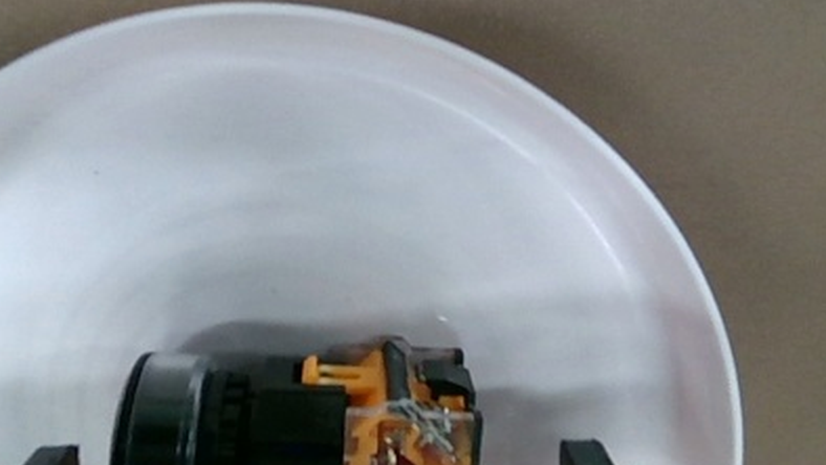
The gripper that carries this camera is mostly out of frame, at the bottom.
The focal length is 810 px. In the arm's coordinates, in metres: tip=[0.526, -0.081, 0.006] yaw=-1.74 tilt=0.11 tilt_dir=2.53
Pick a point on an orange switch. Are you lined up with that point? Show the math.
Orange switch: pixel (309, 463)
Spot straight below the gripper: (320, 457)
Offset right in the image ≈ -0.001 m
Offset up in the image ≈ 0.007 m
Image right, in the arm's axes = (cos(yaw), sin(yaw)) = (cos(-1.74), sin(-1.74)) = (-0.168, -0.986)
Image up, in the arm's axes = (-sin(yaw), cos(yaw)) = (0.986, -0.168)
Move = offset right · image right + offset up · image up = -0.001 · (-0.168, -0.986) + 0.007 · (0.986, -0.168) = (0.007, 0.000) m
Target = tip + move = (0.526, -0.081) + (0.007, 0.000) = (0.533, -0.081) m
Length of the move = √(0.007² + 0.000²) = 0.007 m
Lined up (within 0.02 m)? 0.007 < 0.02, so yes
